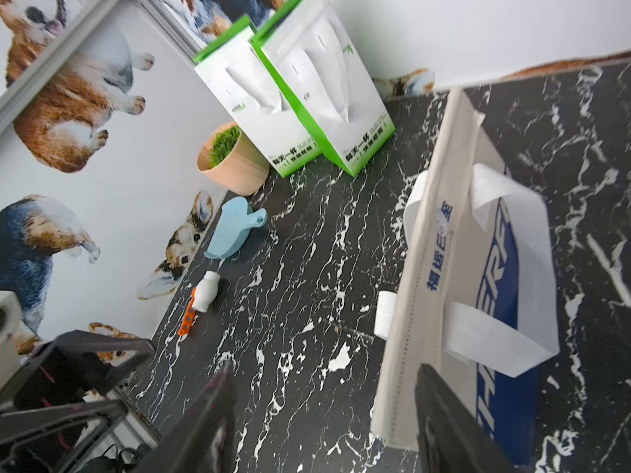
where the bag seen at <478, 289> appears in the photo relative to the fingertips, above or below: Above.
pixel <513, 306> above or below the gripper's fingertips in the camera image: Above.
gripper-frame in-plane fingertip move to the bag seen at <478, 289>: 98 millimetres right; 45 millimetres down.
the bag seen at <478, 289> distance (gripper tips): 143 millimetres.
